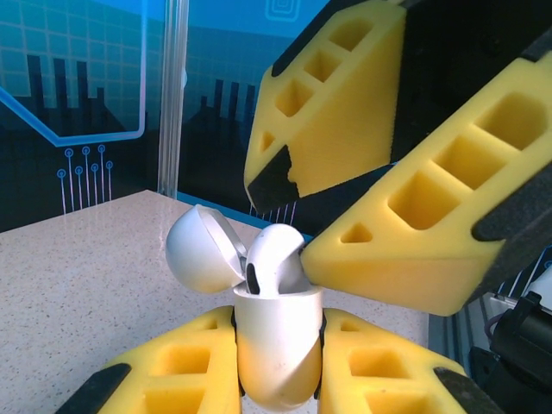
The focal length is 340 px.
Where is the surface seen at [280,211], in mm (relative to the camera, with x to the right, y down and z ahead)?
(11, 12, 807)

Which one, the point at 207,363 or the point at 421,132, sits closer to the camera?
the point at 207,363

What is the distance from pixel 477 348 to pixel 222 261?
0.538 metres

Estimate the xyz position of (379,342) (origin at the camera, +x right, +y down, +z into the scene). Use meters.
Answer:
(0.021, 0.028, 0.069)

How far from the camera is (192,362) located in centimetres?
6.9

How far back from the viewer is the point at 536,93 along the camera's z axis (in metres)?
0.061

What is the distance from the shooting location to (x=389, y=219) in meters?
0.067

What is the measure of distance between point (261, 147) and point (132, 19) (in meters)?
0.772

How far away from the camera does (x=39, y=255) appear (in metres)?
0.533

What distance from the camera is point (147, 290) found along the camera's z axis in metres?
0.496

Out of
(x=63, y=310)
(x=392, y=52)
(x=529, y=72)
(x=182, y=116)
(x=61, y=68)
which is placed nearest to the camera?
(x=529, y=72)

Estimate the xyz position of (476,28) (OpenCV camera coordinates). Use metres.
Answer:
(0.055, -0.049, 0.092)

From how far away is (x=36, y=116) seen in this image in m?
0.582

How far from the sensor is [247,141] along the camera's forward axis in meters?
0.799

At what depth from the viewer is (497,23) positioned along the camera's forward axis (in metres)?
0.087

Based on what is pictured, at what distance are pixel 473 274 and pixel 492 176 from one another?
0.73 inches

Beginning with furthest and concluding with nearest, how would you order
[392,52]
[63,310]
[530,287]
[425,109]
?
[63,310] → [530,287] → [425,109] → [392,52]

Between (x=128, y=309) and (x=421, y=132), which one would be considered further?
(x=128, y=309)

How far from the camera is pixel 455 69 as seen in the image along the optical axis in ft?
0.350

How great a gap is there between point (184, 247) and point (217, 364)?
25mm

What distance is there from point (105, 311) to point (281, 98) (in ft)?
1.468

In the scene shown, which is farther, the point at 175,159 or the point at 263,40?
the point at 175,159

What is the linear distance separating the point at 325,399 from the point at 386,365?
0.017m
